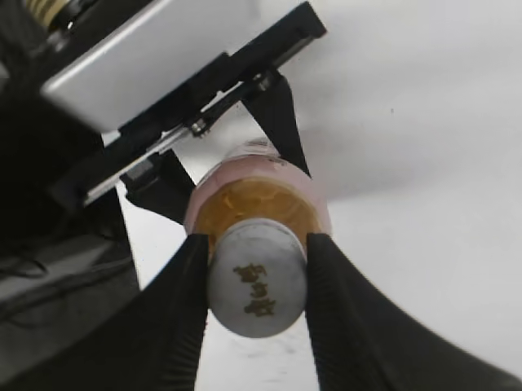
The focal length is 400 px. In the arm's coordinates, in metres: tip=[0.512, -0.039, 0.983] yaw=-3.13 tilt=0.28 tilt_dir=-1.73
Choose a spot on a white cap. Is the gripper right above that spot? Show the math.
White cap: pixel (257, 279)
Spot straight below the gripper: (259, 264)
Error right in the image ≈ -0.001 m
Error up in the image ≈ 0.000 m
Image right, in the arm's axes = (cos(yaw), sin(yaw)) = (cos(-3.13), sin(-3.13)) = (-1.000, -0.012)
Image up, in the arm's axes = (-sin(yaw), cos(yaw)) = (0.012, -1.000)
Move = error right × image right + error up × image up = -0.001 × (-1.000, -0.012) + 0.000 × (0.012, -1.000) = (0.001, 0.000) m
New position = tip + move = (0.512, -0.039) + (0.001, 0.000) = (0.513, -0.039) m
Distance to move = √(0.001² + 0.000²) = 0.001 m
Lined up (within 0.02 m)? 0.001 < 0.02, so yes
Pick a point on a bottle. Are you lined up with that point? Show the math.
Bottle: pixel (254, 199)
Spot straight below the gripper: (259, 264)
Error right in the image ≈ 0.000 m
Error up in the image ≈ 0.014 m
Image right, in the arm's axes = (cos(yaw), sin(yaw)) = (cos(-3.13), sin(-3.13)) = (-1.000, -0.012)
Image up, in the arm's axes = (-sin(yaw), cos(yaw)) = (0.012, -1.000)
Move = error right × image right + error up × image up = 0.000 × (-1.000, -0.012) + 0.014 × (0.012, -1.000) = (0.000, -0.014) m
New position = tip + move = (0.512, -0.039) + (0.000, -0.014) = (0.512, -0.053) m
Distance to move = √(0.000² + (-0.014)²) = 0.014 m
Lined up (within 0.02 m)? 0.014 < 0.02, so yes
